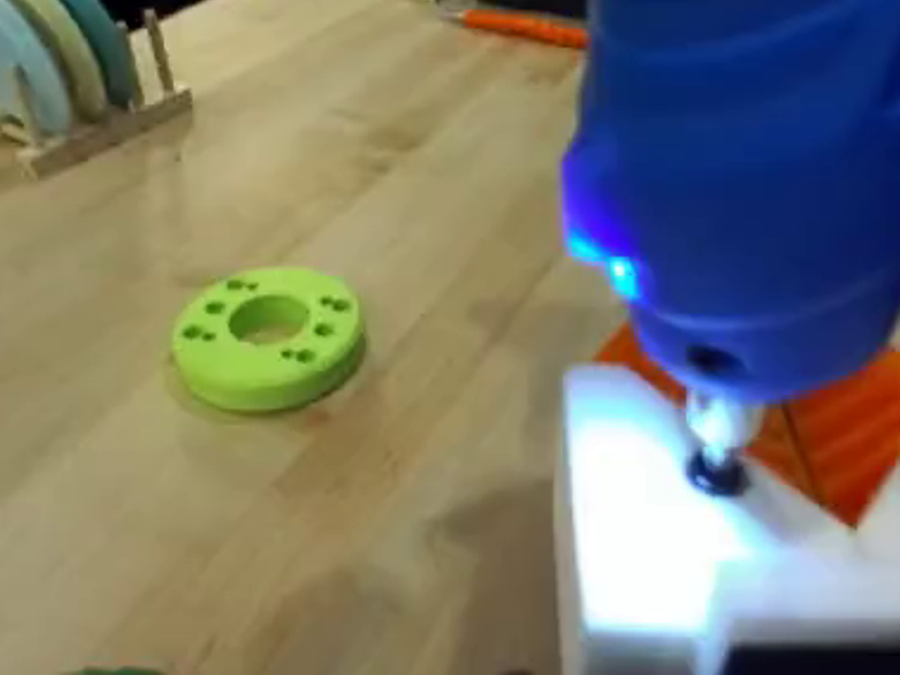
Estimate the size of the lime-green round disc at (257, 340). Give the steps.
Physical span ≈ 8.4 cm
Opposite edges: (174, 348), (361, 331)
Span in the image = √((361 - 174)² + (348 - 331)²) = 188 px
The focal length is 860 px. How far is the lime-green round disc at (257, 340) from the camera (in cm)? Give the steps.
Depth = focal length · physical span / span in the image = 860 · 8.4 / 188 = 38.4 cm
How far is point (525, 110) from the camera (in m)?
0.654
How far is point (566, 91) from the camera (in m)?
0.686
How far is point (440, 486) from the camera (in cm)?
36.4
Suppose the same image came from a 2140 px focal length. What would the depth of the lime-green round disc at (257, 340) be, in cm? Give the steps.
Depth = focal length · physical span / span in the image = 2140 · 8.4 / 188 = 95.6 cm
